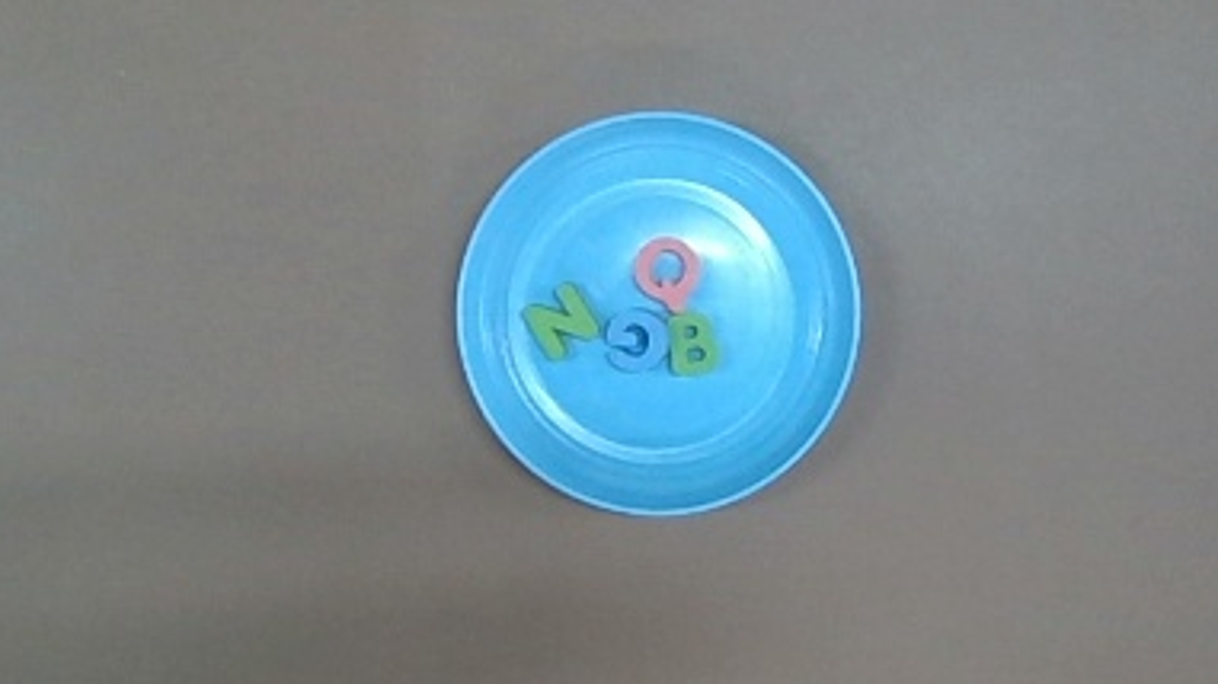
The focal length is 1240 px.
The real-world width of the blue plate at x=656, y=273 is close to 0.196 m.
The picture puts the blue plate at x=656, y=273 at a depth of 0.619 m.
